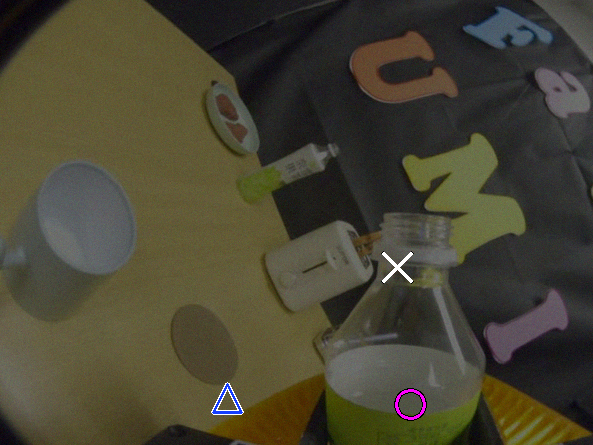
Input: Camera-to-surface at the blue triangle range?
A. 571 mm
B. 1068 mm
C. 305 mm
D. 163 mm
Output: C
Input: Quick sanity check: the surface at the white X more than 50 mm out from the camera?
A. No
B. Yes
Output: B
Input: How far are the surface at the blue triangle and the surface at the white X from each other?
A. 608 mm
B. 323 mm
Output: B
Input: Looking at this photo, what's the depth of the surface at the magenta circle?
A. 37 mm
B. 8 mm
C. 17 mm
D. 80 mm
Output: D
